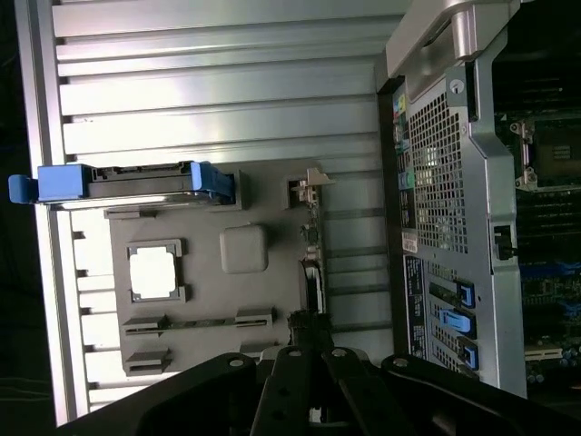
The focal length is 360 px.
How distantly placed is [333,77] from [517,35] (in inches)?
6.39

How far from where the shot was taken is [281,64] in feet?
1.20

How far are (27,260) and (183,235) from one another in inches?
45.82

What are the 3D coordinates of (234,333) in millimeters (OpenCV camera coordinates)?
(-56, 114, 367)

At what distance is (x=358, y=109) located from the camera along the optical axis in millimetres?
367

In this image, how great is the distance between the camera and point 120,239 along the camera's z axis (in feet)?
1.19

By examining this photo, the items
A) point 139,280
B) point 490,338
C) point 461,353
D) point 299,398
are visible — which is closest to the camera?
point 299,398

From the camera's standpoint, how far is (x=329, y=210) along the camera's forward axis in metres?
0.37

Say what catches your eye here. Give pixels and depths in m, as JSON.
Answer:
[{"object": "pale metal end bracket", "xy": [310, 180], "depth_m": 0.246}, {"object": "grey parts tray", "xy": [203, 292], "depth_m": 0.366}]

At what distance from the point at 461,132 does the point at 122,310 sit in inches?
13.64

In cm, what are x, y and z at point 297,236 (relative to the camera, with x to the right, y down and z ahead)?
(0.8, 1.4, 36.8)

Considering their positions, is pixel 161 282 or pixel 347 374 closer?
pixel 347 374

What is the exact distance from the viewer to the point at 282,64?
1.199ft

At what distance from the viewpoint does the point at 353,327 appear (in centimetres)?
37.6

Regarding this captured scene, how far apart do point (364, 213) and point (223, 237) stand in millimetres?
188

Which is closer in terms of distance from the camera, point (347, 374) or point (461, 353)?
point (347, 374)

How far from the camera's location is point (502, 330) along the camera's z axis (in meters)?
0.21

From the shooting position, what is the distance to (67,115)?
1.212 ft
